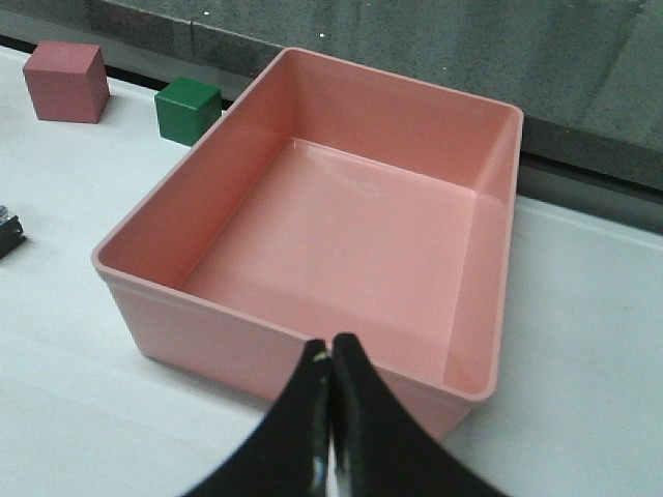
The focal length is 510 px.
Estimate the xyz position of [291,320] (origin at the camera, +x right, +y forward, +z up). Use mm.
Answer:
(-29, 402, -66)

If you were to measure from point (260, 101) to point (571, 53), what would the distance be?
38.9cm

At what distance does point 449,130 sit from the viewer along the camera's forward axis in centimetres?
51.1

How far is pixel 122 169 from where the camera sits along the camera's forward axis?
50.5 centimetres

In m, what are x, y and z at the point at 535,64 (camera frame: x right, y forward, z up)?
(0.231, 0.575, 0.192)

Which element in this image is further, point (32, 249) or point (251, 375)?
point (32, 249)

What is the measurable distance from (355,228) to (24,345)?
11.10 inches

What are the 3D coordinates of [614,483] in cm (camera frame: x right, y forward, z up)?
(19.4, 34.8, -16.7)

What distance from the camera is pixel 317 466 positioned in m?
0.068

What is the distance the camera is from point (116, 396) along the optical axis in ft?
1.133

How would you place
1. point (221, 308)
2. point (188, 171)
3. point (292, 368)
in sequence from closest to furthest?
point (221, 308) → point (292, 368) → point (188, 171)

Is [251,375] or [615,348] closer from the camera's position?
[251,375]

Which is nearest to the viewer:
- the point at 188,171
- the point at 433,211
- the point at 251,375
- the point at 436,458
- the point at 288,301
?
the point at 436,458

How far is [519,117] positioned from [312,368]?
44.1 centimetres

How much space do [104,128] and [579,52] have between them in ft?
1.815

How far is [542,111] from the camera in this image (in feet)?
1.642

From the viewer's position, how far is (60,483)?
0.304 metres

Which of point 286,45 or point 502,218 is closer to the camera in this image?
point 502,218

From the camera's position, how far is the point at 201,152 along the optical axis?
38.6 centimetres

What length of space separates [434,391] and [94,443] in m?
0.214

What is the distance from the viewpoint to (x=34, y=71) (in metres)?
0.502

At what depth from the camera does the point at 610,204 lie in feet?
1.764

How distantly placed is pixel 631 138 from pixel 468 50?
0.650 feet
